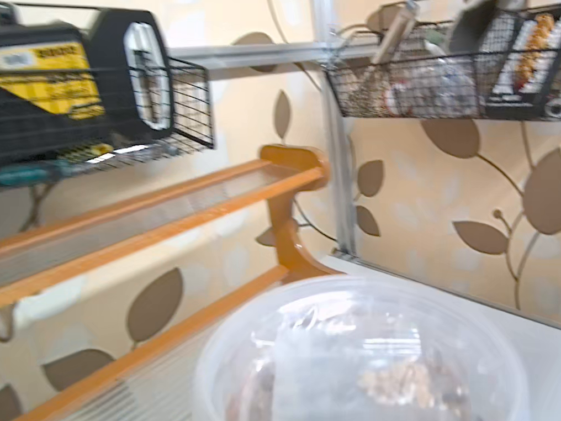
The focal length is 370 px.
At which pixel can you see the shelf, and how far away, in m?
(63, 264), 0.265 m

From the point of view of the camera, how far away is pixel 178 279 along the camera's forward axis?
657mm

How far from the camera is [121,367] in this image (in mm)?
377

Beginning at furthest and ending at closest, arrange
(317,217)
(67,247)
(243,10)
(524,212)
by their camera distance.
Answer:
(317,217) → (243,10) → (524,212) → (67,247)

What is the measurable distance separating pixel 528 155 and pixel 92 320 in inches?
27.33

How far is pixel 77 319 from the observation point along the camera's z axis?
57.4 centimetres

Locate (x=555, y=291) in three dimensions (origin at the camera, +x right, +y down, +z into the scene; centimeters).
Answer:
(47.5, 13.1, 54.8)

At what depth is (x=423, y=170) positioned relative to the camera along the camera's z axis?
0.69 metres

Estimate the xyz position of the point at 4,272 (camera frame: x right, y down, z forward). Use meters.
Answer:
(-0.164, 0.037, 0.272)

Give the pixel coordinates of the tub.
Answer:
(361, 403)

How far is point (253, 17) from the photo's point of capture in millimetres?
674

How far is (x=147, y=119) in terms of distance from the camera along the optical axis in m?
0.46

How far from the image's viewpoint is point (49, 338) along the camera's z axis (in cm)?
55.8

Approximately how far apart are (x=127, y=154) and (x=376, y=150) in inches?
19.73

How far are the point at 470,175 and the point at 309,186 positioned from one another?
384 mm

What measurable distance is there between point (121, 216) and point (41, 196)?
0.806 feet

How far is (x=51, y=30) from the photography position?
13.79 inches

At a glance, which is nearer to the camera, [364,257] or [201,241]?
[201,241]
